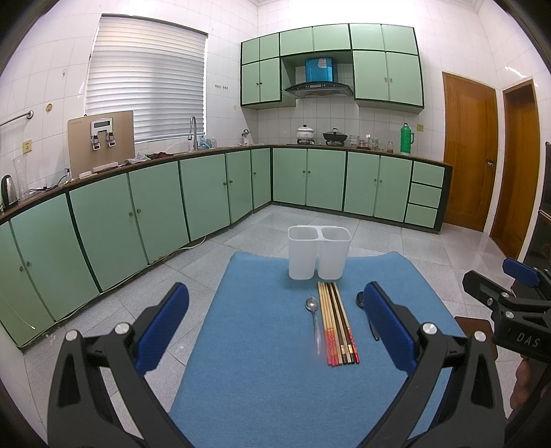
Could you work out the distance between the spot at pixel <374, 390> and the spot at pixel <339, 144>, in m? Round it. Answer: 2.5 m
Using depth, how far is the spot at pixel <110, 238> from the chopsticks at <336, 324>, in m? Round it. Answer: 1.3 m
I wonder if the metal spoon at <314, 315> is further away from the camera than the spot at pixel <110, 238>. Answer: No
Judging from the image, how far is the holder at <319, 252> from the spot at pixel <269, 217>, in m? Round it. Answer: 1.9 m
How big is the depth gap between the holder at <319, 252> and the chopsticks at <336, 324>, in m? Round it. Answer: 0.1 m
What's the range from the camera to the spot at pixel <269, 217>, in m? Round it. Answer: 2.3 m
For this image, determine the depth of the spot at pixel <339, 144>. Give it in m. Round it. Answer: 2.3 m
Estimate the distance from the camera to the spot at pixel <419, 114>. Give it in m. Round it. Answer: 1.8 m
